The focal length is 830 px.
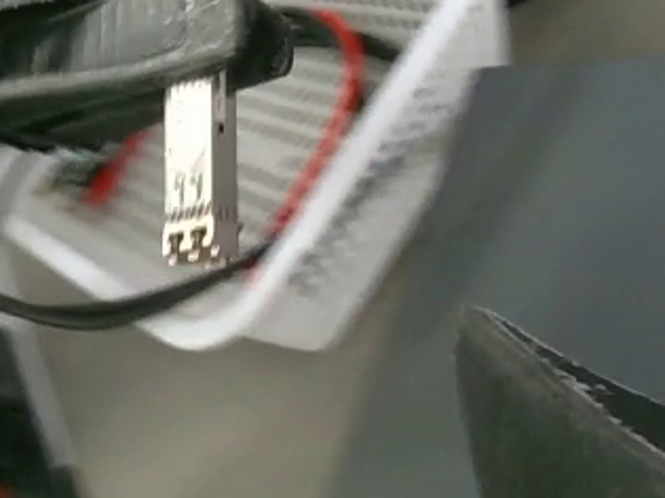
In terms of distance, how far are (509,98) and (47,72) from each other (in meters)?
0.262

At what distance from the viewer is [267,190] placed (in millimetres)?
513

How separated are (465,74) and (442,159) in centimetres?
4.3

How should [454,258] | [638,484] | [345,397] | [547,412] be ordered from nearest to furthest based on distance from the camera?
[638,484], [547,412], [454,258], [345,397]

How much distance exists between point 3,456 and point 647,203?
1.276 feet

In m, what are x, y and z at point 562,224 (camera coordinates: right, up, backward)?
(0.094, 0.010, -0.352)

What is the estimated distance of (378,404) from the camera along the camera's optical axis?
1.155 ft

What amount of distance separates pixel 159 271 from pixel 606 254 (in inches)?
11.17

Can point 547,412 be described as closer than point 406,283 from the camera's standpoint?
Yes

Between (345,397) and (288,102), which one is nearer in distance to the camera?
(345,397)

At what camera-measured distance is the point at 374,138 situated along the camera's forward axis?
34.5cm

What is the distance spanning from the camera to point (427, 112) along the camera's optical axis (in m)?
0.392

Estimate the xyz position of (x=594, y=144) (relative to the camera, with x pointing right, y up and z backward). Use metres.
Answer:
(0.111, 0.045, -0.364)

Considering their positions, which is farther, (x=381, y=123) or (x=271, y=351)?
(x=271, y=351)

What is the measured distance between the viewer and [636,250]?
1.086 feet

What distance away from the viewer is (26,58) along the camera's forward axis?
190mm

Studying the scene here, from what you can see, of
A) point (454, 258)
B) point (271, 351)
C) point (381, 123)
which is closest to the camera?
point (381, 123)

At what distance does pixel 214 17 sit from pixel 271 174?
0.357 meters

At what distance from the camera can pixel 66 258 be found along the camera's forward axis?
413 millimetres

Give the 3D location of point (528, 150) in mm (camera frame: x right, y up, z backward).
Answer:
(87, 44, -379)

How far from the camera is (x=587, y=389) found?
10.8cm

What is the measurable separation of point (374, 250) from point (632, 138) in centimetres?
12.6

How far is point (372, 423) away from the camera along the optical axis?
350mm
